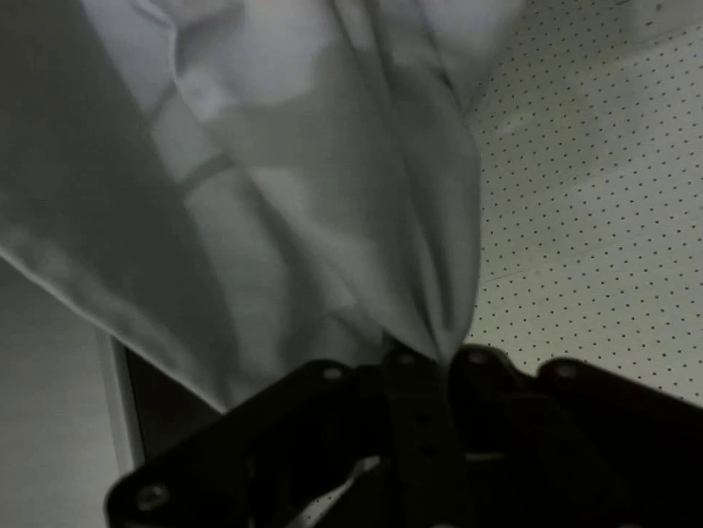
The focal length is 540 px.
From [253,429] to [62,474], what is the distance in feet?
1.970

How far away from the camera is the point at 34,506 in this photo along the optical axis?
57.7 cm

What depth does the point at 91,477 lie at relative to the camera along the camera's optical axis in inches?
22.51

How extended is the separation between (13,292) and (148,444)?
248mm

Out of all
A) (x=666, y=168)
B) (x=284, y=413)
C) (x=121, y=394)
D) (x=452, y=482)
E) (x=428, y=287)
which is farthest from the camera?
(x=666, y=168)

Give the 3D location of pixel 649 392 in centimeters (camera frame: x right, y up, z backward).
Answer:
(6.2, -2.7, -11.7)

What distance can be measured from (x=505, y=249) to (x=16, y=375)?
819mm

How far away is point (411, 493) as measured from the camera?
77mm

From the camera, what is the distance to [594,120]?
3.385 ft

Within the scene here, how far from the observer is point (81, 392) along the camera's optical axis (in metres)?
0.586

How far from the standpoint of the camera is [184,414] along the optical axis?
1.961ft

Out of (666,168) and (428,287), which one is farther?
(666,168)

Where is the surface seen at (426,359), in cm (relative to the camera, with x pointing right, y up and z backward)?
(1.8, -2.3, -13.0)

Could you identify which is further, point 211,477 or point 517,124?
point 517,124

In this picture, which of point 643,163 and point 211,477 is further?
point 643,163

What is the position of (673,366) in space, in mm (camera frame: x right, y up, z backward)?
(562, -179, -980)

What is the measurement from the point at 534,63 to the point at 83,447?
999 millimetres

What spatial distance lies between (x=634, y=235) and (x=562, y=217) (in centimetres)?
12.5

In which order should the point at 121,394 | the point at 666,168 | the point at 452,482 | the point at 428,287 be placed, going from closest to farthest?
1. the point at 452,482
2. the point at 428,287
3. the point at 121,394
4. the point at 666,168

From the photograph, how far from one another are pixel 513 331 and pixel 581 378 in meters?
0.953

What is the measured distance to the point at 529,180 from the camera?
3.392 feet

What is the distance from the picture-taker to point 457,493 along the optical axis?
7.7 cm

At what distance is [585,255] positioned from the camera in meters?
1.010
